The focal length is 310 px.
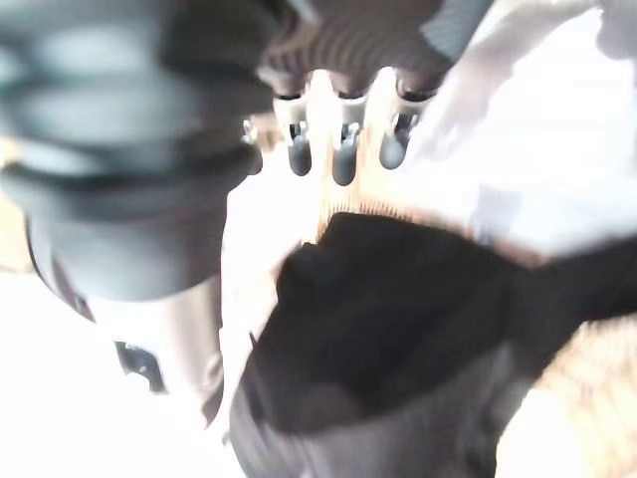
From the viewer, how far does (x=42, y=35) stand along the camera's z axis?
37 millimetres

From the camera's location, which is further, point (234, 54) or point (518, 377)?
point (518, 377)

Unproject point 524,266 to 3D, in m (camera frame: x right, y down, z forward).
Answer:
(0.147, 0.008, 0.211)

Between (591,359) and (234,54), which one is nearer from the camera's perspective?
(234,54)

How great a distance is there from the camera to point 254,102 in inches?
2.27

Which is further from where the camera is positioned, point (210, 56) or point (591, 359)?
point (591, 359)

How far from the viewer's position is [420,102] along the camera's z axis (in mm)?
114

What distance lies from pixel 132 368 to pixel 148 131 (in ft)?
0.185

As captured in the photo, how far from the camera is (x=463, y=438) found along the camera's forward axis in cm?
16.4

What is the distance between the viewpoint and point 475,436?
0.166m

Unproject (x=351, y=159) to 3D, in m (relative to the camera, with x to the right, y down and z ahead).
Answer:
(0.023, -0.044, 0.148)

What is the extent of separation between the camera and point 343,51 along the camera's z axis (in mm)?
67

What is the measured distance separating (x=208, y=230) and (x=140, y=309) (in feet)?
0.073

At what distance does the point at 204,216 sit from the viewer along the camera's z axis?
0.061 metres

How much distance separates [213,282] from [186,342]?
16 mm

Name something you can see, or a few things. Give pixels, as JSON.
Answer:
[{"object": "black fabric", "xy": [399, 329]}]

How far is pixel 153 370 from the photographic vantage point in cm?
7.7

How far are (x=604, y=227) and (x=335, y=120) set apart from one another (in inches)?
8.82
